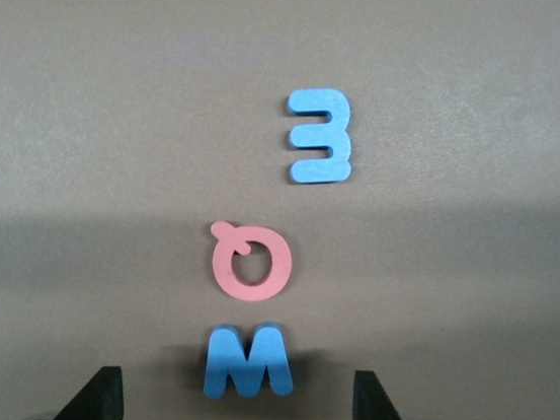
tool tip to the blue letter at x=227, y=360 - 1.3 centimetres
